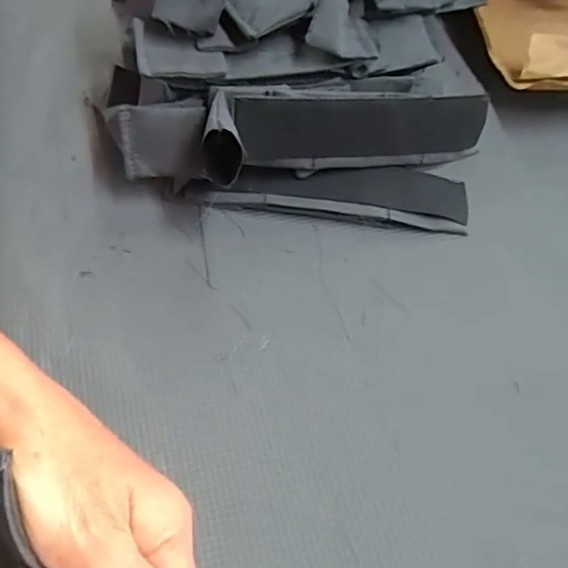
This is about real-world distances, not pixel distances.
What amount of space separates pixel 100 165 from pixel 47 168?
0.037 metres

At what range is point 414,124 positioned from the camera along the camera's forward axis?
0.364 metres

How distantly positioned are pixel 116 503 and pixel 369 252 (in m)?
0.219

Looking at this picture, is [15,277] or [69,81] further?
[69,81]

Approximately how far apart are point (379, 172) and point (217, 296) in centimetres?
13.7

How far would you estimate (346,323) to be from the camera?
327 millimetres

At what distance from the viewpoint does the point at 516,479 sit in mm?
296

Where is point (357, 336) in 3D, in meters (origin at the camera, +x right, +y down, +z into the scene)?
(0.042, 0.029, 0.325)

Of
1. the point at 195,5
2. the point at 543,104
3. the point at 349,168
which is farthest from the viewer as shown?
the point at 543,104

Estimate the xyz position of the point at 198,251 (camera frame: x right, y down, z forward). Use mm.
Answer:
(-54, -21, 349)

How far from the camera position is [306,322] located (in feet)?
1.067

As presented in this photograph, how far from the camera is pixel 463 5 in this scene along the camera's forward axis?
394 millimetres

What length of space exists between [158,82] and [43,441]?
220 mm

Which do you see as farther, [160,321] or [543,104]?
[543,104]

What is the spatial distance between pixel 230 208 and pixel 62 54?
8.56 inches

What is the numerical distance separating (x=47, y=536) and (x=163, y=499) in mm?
39

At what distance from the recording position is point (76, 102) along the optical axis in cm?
42.2

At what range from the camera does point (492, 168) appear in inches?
15.71

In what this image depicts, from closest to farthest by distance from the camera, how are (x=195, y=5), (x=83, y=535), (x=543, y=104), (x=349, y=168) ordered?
1. (x=83, y=535)
2. (x=195, y=5)
3. (x=349, y=168)
4. (x=543, y=104)

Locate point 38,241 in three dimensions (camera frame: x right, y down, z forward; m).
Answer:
(-0.153, -0.027, 0.346)

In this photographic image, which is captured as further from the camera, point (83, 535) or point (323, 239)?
point (323, 239)

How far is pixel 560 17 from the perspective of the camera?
48.4cm

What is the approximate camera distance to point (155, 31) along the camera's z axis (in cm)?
33.1
